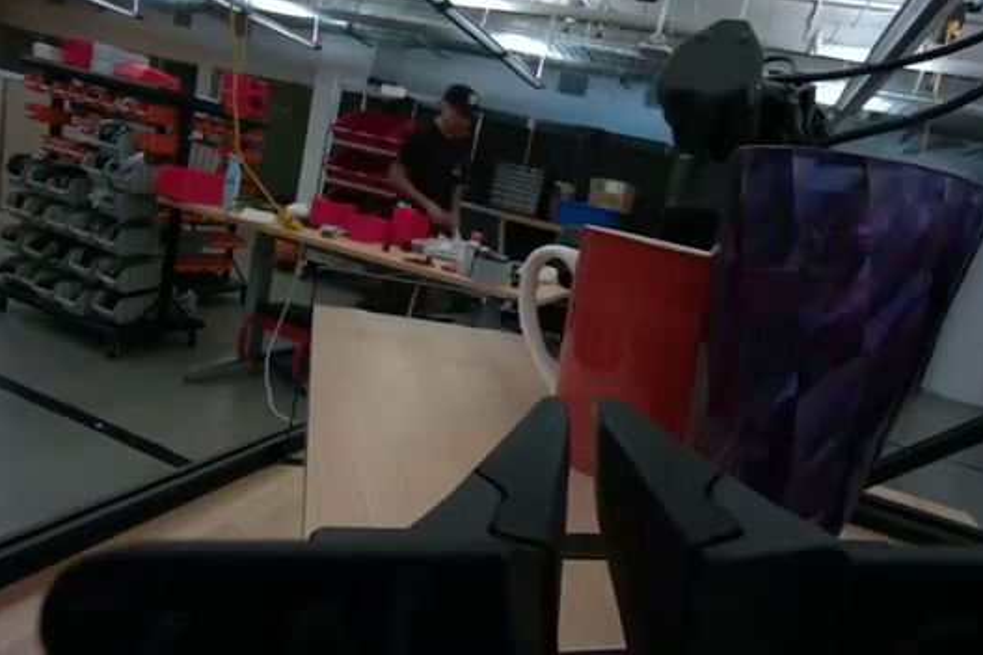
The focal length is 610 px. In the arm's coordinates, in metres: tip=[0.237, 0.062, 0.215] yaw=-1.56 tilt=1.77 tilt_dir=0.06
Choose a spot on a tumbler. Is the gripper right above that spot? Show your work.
Tumbler: pixel (829, 339)
Where the gripper would land: below the image
Offset right in the image ≈ 0.086 m
Offset up in the image ≈ 0.095 m
Image right, in the arm's axes = (cos(yaw), sin(yaw)) = (cos(-1.56), sin(-1.56)) = (0.011, -1.000)
Image up, in the arm's axes = (-sin(yaw), cos(yaw)) = (1.000, 0.011)
Move = offset right × image right + offset up × image up = 0.086 × (0.011, -1.000) + 0.095 × (1.000, 0.011) = (0.096, -0.085) m
Target = tip + move = (0.237, 0.062) + (0.096, -0.085) = (0.333, -0.023) m
Length of the move = √(0.096² + (-0.085)²) = 0.128 m
Lined up (within 0.02 m)? 0.128 ≥ 0.02, so no
